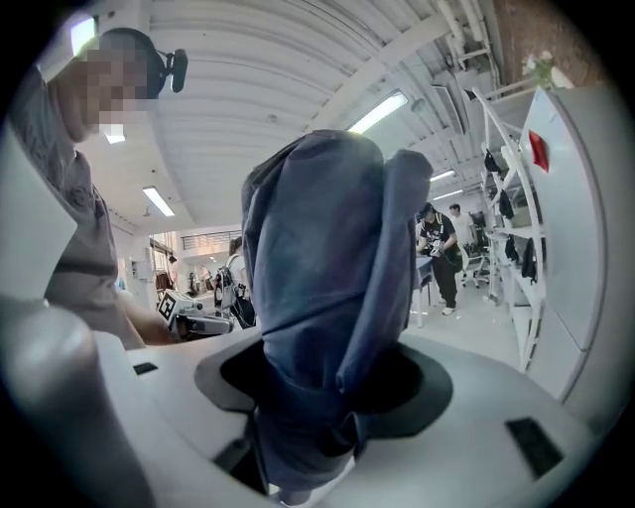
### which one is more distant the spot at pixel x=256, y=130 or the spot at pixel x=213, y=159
The spot at pixel x=213, y=159

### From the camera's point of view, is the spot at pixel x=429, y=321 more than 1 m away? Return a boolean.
True

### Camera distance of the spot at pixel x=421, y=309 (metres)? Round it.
About 1.6 m

